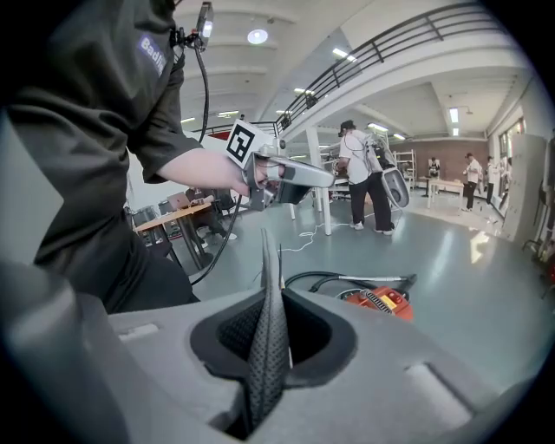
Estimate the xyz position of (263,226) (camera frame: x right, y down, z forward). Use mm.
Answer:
(-320, 64, 2550)

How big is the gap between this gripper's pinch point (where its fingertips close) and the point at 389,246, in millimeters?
1591

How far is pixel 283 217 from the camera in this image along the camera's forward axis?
291.3cm

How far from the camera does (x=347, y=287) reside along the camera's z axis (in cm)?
83.6

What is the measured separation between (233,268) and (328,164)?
12.323 ft

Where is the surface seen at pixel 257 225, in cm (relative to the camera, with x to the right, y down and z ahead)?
(-46.0, 4.9, 266.2)

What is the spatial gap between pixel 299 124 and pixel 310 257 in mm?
4252

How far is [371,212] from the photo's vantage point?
2170 millimetres

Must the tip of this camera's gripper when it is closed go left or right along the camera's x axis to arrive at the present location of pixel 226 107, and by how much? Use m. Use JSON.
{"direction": "left", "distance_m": 2.968}

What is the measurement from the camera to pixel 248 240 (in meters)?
2.017

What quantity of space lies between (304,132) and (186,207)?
4164mm

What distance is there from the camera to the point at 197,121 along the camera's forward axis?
583.0 cm

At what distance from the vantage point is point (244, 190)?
260 mm

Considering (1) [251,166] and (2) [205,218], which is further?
(2) [205,218]

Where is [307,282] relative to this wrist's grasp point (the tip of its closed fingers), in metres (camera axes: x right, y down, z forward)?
(0.229, 0.416, 0.878)

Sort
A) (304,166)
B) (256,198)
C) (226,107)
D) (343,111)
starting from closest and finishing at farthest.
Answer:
(304,166) → (256,198) → (343,111) → (226,107)

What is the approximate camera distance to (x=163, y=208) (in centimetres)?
267.2

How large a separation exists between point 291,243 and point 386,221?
47.88 inches

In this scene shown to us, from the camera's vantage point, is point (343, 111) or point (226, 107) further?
point (226, 107)

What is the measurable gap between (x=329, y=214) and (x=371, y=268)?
810 mm

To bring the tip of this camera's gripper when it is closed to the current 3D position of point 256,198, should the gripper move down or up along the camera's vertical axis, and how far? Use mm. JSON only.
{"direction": "up", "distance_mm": 104}

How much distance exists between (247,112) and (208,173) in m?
9.262

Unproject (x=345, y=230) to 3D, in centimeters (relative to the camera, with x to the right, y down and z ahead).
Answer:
(93.2, 9.5, 173.7)

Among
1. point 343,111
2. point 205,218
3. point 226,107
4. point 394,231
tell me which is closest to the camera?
point 394,231

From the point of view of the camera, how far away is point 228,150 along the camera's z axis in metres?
0.219

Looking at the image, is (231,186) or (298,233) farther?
(298,233)

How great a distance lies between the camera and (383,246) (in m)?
1.179
